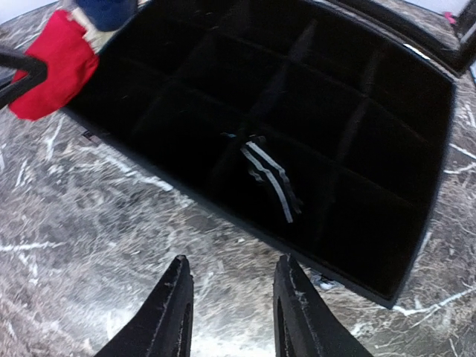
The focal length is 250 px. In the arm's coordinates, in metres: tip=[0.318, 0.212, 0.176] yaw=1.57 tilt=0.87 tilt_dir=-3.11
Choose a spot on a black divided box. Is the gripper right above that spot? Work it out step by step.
Black divided box: at (197, 77)
Going straight down, the gripper lands at: (241, 254)
Gap right in the image ≈ -0.045 m
Gap up in the image ≈ 0.177 m
Image right, in the arm's axes = (cos(yaw), sin(yaw)) = (cos(1.57), sin(1.57)) = (0.001, 1.000)
Image up, in the arm's axes = (-sin(yaw), cos(yaw)) = (-1.000, 0.001)
Move = gap right × image right + gap up × image up = -0.045 × (0.001, 1.000) + 0.177 × (-1.000, 0.001) = (-0.177, -0.045) m
New position = tip + move = (0.318, 0.212) + (-0.177, -0.045) = (0.141, 0.167) m
Distance to move = √((-0.177)² + (-0.045)²) = 0.183 m
Lined up (within 0.02 m)? 0.183 ≥ 0.02, so no
